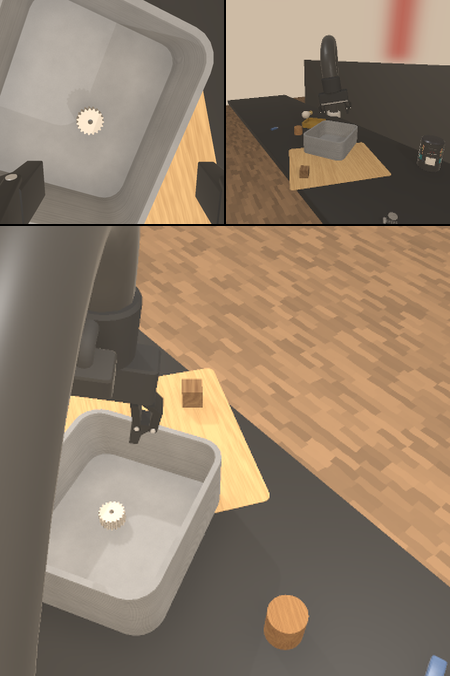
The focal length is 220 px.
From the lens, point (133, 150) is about 0.271 m away.
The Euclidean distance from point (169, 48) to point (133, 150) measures 0.126 m.
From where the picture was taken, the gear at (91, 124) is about 0.242 m away.
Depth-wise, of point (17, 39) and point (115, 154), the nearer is point (17, 39).
